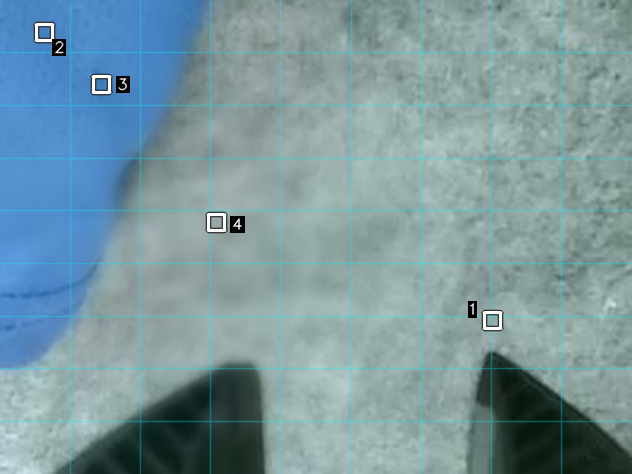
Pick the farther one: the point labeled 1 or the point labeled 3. The point labeled 1.
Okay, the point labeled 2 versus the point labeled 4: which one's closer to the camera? The point labeled 2.
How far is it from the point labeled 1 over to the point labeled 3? 9.4cm.
